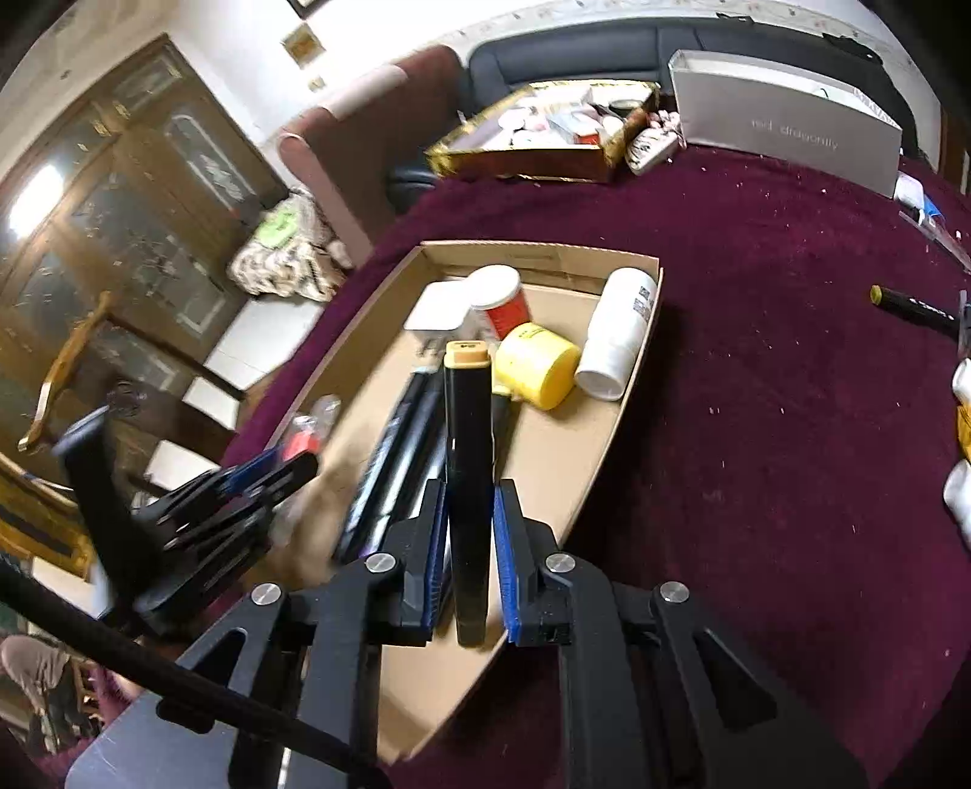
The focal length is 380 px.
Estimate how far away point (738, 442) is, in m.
0.153
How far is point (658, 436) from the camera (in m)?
0.175
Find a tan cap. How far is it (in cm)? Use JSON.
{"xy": [467, 355], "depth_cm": 10.2}
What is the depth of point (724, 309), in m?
0.192
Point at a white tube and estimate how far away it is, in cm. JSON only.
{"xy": [619, 328], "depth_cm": 17.9}
